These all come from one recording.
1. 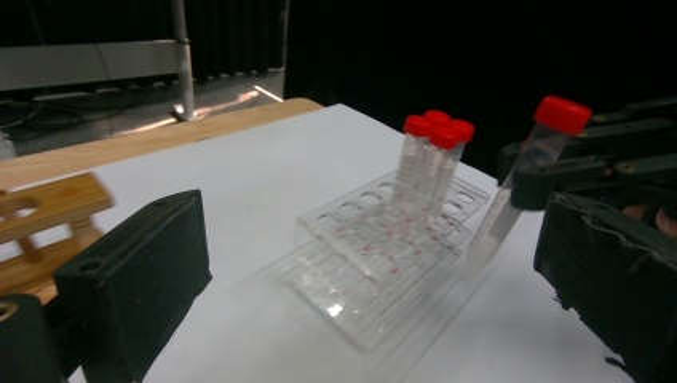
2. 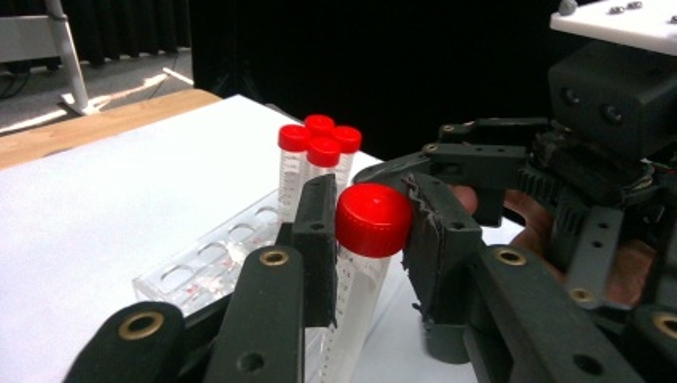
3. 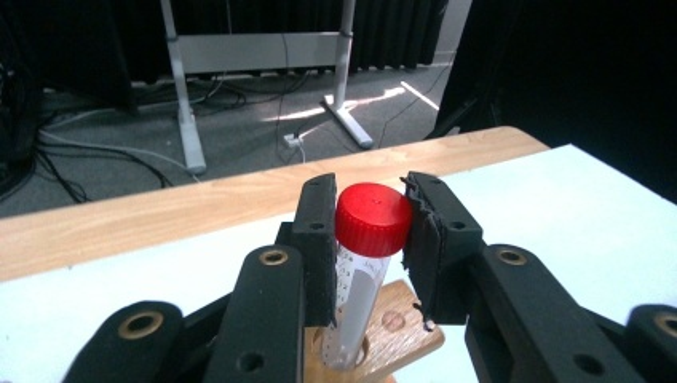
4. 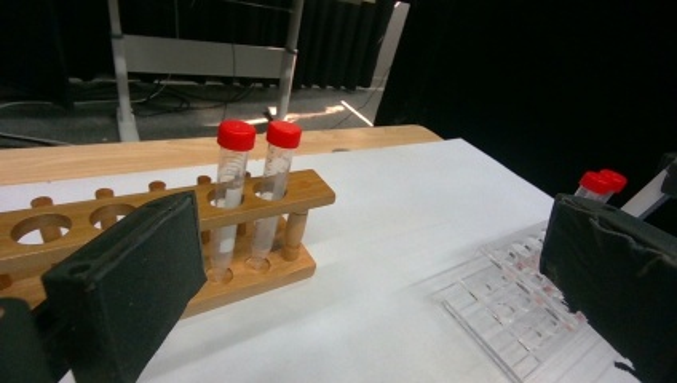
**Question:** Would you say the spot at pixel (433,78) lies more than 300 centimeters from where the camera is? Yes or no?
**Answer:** no

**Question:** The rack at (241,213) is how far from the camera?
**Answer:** 20.9 centimeters

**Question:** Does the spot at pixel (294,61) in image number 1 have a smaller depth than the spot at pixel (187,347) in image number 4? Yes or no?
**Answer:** no

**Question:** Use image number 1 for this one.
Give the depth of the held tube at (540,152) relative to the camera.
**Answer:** 16.8 centimeters

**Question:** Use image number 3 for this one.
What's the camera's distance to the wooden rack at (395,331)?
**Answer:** 15.1 centimeters

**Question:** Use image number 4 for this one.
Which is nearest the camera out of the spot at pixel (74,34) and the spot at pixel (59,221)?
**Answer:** the spot at pixel (59,221)

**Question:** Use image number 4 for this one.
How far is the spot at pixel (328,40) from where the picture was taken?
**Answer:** 224.0 centimeters

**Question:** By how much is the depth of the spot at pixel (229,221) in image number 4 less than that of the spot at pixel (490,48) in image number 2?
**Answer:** 69.3 centimeters

